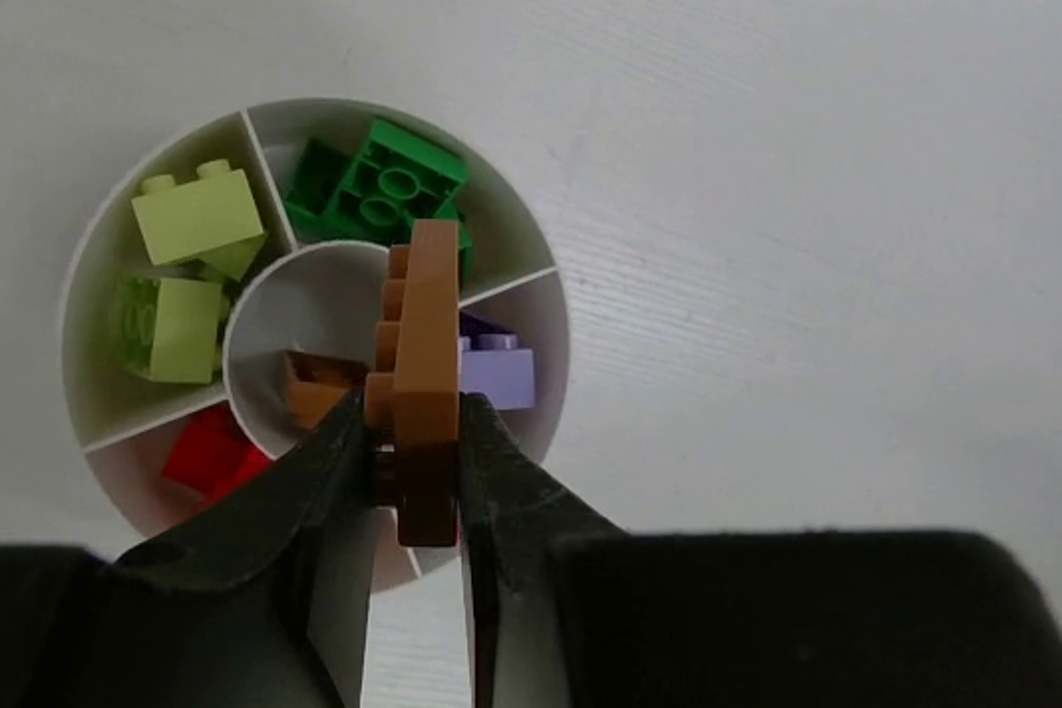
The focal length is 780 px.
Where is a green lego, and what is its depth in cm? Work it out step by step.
Position in the image: (164, 319)
Edge pixels: (162, 379), (173, 279)
Apparent size = √((173 - 162)² + (379 - 279)²) = 101 px
Real size ≈ 3.0 cm
Depth = focal length · real size / apparent size = 780 · 3.0 / 101 = 23.2 cm
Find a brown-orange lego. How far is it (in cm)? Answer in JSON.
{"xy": [410, 388], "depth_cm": 11.8}
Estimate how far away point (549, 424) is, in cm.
24.3
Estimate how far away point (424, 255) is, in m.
0.152
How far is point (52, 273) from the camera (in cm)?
28.8
